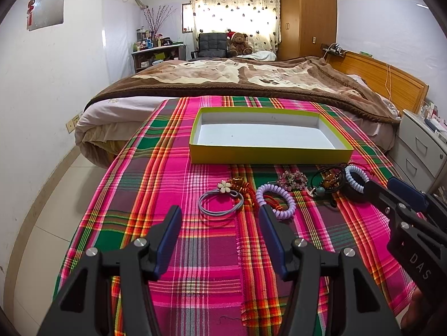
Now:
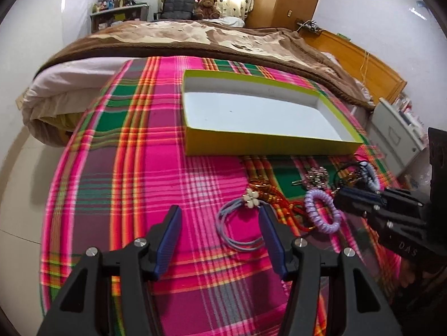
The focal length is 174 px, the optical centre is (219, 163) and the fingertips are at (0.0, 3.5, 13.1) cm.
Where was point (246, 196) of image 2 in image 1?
[220, 184]
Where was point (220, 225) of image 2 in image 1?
[200, 202]
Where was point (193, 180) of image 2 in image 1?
[192, 176]
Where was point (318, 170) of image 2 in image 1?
[293, 173]
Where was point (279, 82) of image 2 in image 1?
[285, 110]
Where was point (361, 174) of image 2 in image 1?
[339, 175]
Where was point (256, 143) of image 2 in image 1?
[242, 154]
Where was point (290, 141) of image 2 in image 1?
[274, 151]
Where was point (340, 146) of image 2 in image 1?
[328, 154]
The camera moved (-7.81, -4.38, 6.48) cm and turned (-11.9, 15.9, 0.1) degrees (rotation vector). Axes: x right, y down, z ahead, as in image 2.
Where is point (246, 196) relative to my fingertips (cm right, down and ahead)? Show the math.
In image 1: (220, 184)
Lens distortion: small
With the camera's turn undone = (220, 184) rotated by (11.9, -15.9, -0.1) degrees = (170, 148)
Parallax in x = 170 - 246 = -76 px
Pixels from centre = 170 - 219 = -49 px
Depth = (focal length · move right - pixels from centre · move ahead) / parallax = (174 · (-7.81) - (-49) · 6.48) / (-76) = (-1358.94 - (-317.52)) / (-76) = -1041.42 / (-76) = 13.7 cm
Right of the camera = (x - centre x) · depth / focal length = (246 - 219) · 13.7 / 174 = 2.1 cm
Down from the camera = (y - centre y) · depth / focal length = (196 - 163) · 13.7 / 174 = 2.6 cm
Offset = (right, down, depth) - fingertips = (2.1, 2.6, 13.7) - (0.0, 3.5, 13.1) = (2.1, -0.9, 0.6) cm
Between the fingers? maybe
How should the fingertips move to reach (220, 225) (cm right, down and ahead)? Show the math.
In image 1: (200, 202)
Lens distortion: small
With the camera's turn undone = (200, 202) rotated by (11.9, -15.9, -0.1) degrees = (149, 167)
Parallax in x = 149 - 220 = -71 px
Pixels from centre = 149 - 219 = -70 px
Depth = (focal length · move right - pixels from centre · move ahead) / parallax = (174 · (-7.81) - (-70) · 6.48) / (-71) = (-1358.94 - (-453.6)) / (-71) = -905.34 / (-71) = 12.8 cm
Right of the camera ≈ 0.1 cm
Down from the camera ≈ 4.8 cm
Offset = (right, down, depth) - fingertips = (0.1, 4.8, 12.8) - (0.0, 3.5, 13.1) = (0.1, 1.3, -0.3) cm
Between the fingers? maybe
